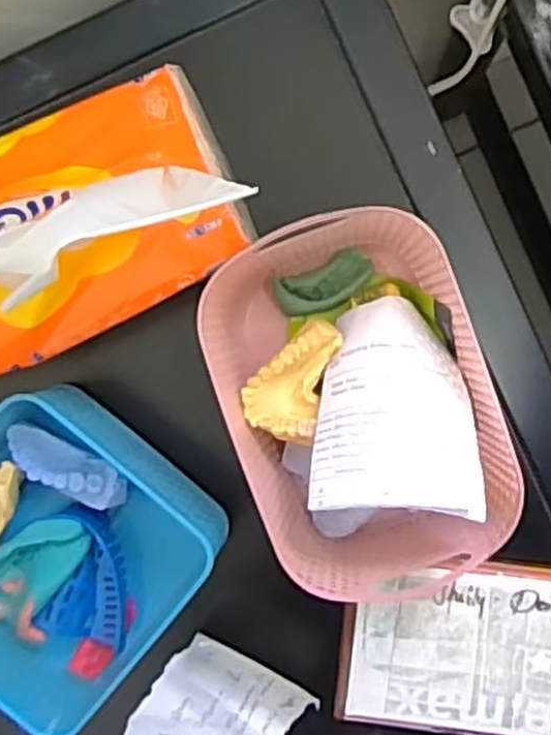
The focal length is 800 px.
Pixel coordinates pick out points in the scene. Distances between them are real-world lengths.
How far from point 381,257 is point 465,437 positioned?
0.113 meters

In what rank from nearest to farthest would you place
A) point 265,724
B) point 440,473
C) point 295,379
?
point 440,473, point 295,379, point 265,724

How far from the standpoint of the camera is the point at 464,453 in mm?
366

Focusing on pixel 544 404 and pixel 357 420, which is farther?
pixel 544 404

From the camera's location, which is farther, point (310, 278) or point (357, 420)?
point (310, 278)

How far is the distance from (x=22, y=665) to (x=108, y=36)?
0.342 meters

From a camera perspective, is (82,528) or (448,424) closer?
(448,424)

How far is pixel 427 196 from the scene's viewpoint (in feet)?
1.401

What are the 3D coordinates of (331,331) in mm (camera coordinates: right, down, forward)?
(28, -18, 390)

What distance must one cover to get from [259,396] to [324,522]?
81mm

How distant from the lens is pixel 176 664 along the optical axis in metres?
0.454

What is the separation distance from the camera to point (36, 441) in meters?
0.433

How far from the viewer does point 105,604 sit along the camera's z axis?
0.436m

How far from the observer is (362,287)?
0.416 metres

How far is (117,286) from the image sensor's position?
396 mm

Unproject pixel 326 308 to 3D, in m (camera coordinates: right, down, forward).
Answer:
(0.028, -0.032, 0.423)

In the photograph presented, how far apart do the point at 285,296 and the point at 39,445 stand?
0.505 feet

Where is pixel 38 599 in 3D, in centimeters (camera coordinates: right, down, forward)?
(-12.2, 12.0, 42.3)

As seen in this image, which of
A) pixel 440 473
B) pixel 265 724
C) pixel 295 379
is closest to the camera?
pixel 440 473

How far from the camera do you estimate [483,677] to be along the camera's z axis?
42.9 cm

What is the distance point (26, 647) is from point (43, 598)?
37 millimetres

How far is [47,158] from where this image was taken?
1.304ft

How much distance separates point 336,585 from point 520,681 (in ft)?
0.437
